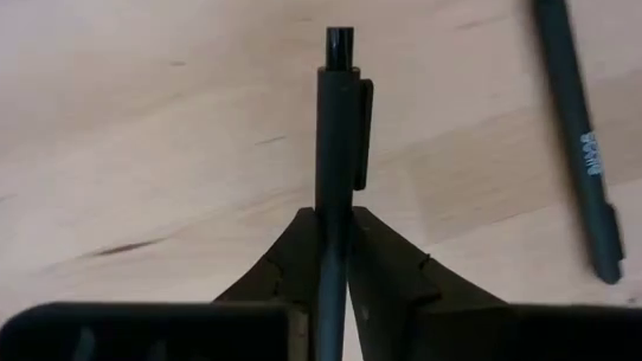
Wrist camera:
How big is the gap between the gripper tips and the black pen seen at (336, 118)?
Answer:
0.034 meters
